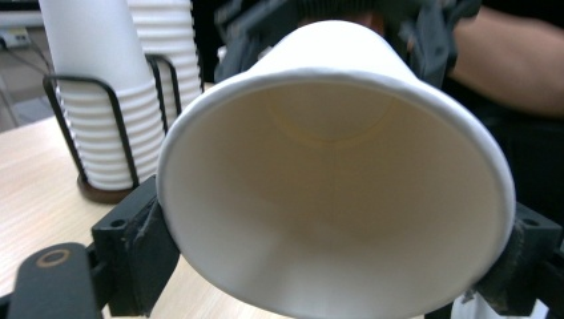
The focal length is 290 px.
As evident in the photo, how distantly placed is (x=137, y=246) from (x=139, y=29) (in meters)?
0.260

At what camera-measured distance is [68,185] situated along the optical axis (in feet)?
0.957

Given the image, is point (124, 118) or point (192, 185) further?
point (124, 118)

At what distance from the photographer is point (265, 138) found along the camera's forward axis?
0.123 metres

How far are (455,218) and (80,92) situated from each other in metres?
0.269

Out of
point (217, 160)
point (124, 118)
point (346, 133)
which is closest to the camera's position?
point (217, 160)

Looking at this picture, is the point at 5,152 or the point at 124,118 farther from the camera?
the point at 5,152

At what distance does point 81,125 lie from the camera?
0.798ft

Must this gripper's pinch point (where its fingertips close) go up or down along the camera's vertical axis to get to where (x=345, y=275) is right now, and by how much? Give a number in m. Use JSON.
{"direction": "down", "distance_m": 0.029}

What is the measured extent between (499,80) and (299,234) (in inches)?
11.73

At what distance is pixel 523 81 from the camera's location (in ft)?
0.917

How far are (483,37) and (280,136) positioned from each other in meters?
0.260

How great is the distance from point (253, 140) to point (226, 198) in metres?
0.028

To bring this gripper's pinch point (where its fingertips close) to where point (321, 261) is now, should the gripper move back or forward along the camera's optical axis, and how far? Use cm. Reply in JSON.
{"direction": "back", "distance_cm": 1.9}

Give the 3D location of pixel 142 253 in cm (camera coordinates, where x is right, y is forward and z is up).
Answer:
(-3.3, 6.9, -2.2)

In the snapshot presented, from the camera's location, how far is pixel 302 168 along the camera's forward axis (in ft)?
0.429

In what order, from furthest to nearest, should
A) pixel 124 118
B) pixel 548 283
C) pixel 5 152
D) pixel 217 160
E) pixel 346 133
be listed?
pixel 5 152 > pixel 124 118 > pixel 346 133 > pixel 217 160 > pixel 548 283

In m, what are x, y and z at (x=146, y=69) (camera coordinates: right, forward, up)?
(-0.123, 0.261, 0.082)

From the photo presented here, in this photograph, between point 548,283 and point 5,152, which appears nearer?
point 548,283

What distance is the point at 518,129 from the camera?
0.310 metres

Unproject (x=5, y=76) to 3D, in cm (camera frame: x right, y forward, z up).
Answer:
(-80.4, 83.6, 24.2)

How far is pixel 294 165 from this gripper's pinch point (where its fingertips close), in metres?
0.017

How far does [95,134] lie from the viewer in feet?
0.807

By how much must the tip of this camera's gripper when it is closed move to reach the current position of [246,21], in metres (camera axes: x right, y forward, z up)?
(-0.028, 0.036, 0.079)

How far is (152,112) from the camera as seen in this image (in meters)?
0.270

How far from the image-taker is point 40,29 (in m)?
0.874
